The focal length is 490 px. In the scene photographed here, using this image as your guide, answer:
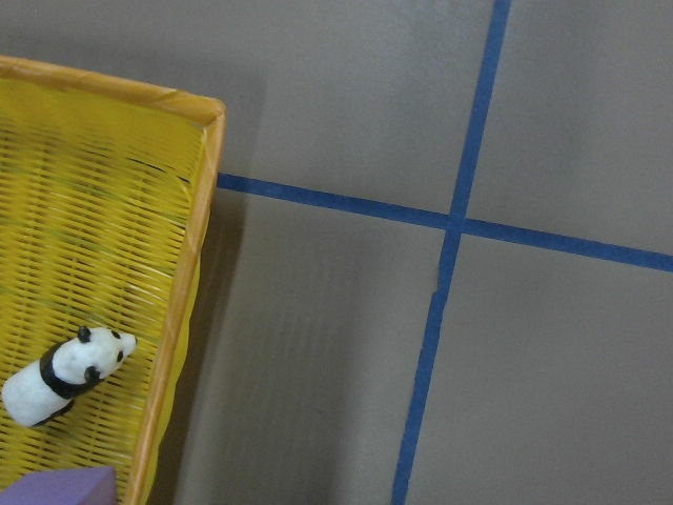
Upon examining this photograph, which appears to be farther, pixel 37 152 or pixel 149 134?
pixel 37 152

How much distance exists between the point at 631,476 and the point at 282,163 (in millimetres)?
297

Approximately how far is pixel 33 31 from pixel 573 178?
380mm

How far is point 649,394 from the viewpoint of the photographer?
301 mm

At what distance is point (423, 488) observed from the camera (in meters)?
0.317

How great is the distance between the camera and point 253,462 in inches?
12.91

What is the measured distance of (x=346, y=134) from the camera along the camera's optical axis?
318mm

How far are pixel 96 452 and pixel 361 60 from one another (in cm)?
32.0

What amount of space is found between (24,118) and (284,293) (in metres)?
0.204

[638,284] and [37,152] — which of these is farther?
[37,152]

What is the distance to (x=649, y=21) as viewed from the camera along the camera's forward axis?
29.6 cm

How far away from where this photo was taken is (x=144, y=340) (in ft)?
1.065

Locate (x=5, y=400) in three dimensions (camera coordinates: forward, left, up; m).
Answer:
(0.290, 0.199, -0.090)

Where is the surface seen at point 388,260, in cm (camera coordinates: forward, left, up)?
(31.6, -3.3, -0.6)

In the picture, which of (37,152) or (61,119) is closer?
(61,119)

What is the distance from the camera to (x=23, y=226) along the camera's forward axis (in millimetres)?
333

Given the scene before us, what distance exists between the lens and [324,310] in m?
0.321

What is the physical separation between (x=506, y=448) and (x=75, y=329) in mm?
297

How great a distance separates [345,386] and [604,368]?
0.535 feet

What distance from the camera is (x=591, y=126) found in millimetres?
302

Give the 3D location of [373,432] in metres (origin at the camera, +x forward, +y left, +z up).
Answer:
(0.319, -0.024, -0.120)
